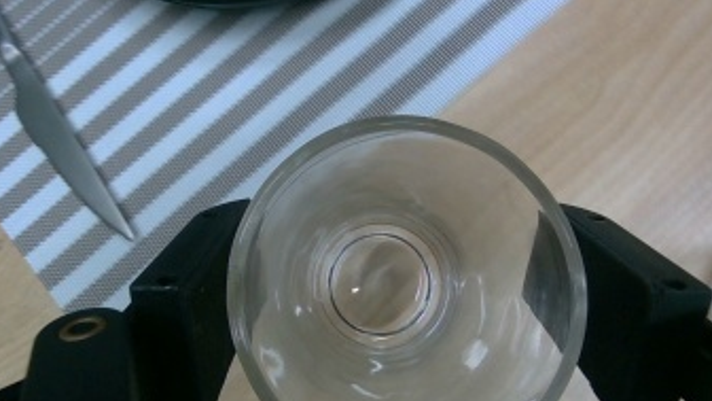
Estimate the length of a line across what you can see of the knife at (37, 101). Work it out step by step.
Real span ≈ 2.2 cm
Edge pixels: (15, 116), (51, 93)
Span in the image = √((51 − 15)² + (116 − 93)²) = 43 px
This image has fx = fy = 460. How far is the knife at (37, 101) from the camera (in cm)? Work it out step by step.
Depth = focal length × real span / span in the image = 460 × 2.2 / 43 = 23.5 cm
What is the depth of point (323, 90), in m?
0.226
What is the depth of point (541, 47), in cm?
21.9
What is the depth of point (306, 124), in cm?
22.4
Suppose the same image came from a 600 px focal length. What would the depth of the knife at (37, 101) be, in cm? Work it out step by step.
Depth = focal length × real span / span in the image = 600 × 2.2 / 43 = 30.7 cm
